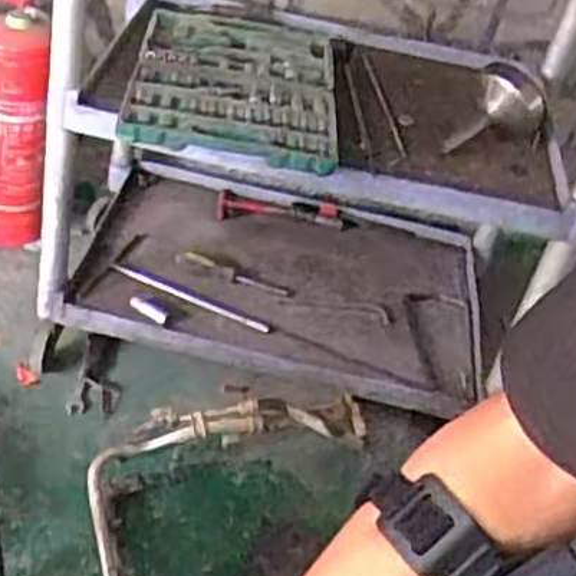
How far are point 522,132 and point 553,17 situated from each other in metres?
0.56

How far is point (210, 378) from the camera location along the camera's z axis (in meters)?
1.46

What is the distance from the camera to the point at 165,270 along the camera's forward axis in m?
1.48

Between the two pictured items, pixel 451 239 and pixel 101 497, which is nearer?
pixel 101 497

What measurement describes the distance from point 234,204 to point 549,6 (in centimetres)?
69.9

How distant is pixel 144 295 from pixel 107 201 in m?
0.41

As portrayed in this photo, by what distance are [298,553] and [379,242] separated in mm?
658

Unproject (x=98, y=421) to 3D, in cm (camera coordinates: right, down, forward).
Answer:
(-28.2, 19.8, 134.5)

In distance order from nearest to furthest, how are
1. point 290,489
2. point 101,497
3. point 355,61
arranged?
1. point 101,497
2. point 290,489
3. point 355,61

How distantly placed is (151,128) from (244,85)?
202 mm

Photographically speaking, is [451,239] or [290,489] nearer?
[290,489]

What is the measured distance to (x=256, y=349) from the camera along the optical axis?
137.7cm

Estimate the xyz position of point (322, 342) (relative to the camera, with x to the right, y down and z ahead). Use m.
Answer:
(0.053, 0.085, 1.450)

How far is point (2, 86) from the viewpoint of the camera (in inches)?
56.66

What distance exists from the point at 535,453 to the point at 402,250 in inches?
50.28

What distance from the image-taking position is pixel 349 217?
1.70 m

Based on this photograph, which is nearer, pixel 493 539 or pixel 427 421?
pixel 493 539

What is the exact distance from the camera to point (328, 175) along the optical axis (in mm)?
1115

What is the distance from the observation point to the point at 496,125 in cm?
127.0

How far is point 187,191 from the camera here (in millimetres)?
1712

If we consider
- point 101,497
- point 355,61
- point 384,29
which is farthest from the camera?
point 384,29

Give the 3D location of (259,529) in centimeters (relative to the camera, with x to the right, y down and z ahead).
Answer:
(-4.1, 32.5, 125.8)

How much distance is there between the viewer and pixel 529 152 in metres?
1.28
